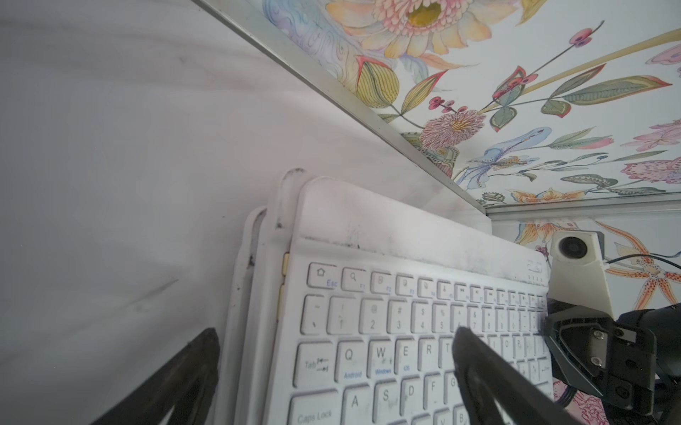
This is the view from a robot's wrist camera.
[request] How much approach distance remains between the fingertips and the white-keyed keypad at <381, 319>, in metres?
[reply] ~0.023 metres
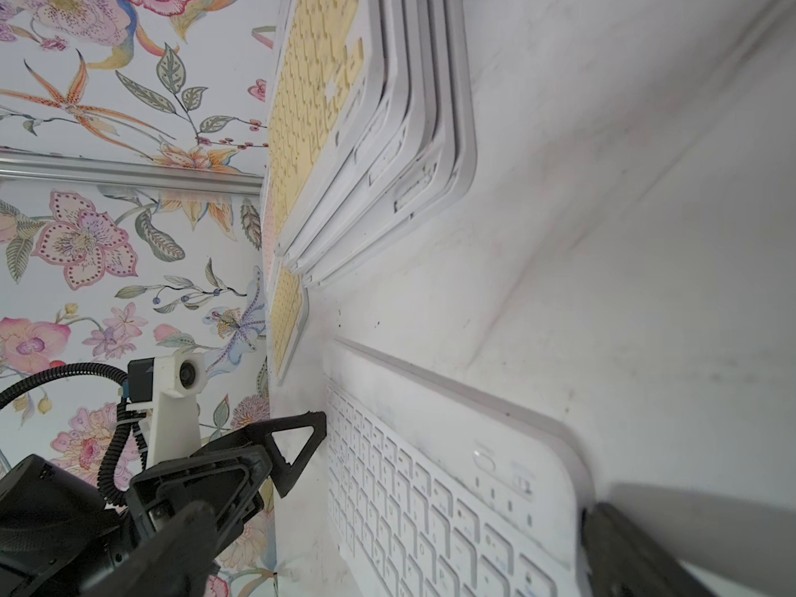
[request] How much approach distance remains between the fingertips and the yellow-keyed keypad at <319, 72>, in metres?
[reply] ~0.152 metres
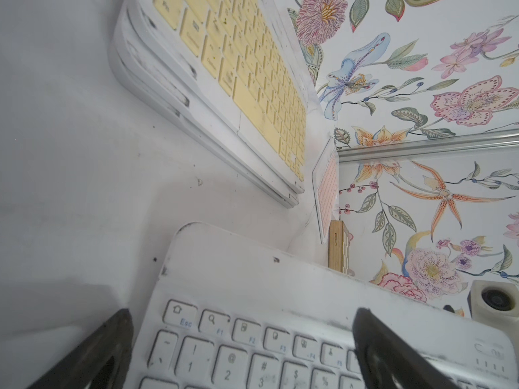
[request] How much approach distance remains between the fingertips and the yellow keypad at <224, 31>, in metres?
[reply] ~0.112 metres
